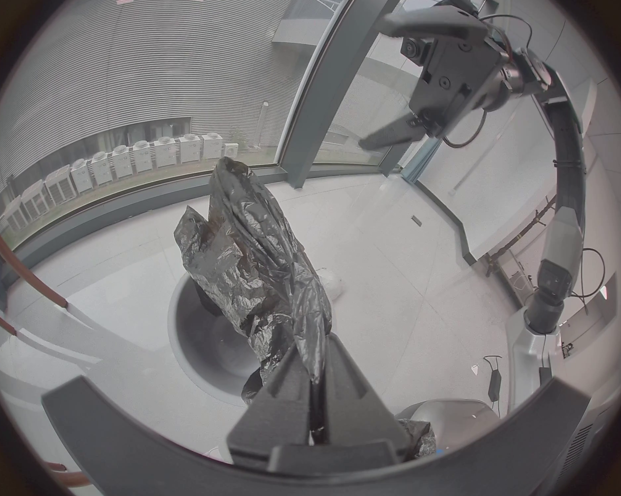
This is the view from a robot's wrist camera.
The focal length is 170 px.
Operator: How far into the scene is the point at x=357, y=283, counting from the camera?
Robot: Maybe 61.9 centimeters.
Operator: The point at x=438, y=234 or the point at x=262, y=109, which one's closer?
Robot: The point at x=262, y=109.
Operator: The point at x=410, y=255 vs the point at x=387, y=324: is the first one farther from the camera?
Robot: Yes.
Operator: Does the point at x=409, y=349 appear closer to the camera than the point at x=414, y=257 in this picture?
Robot: Yes.
Operator: Roughly how far is the point at x=438, y=234 from the point at x=414, y=257 in the actual scene?
Robot: That's roughly 74.6 centimeters.
